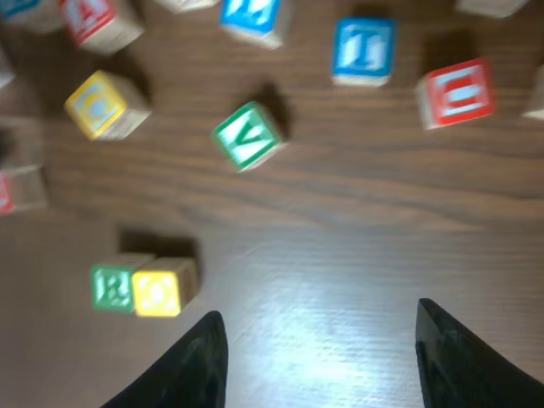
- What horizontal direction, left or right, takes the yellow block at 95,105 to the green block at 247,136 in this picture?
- Right.
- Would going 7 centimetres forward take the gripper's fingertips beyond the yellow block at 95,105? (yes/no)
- No.
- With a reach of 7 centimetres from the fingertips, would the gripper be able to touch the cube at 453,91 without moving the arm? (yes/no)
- No.
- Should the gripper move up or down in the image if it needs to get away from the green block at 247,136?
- Down.
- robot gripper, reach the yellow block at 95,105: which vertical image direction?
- Up.
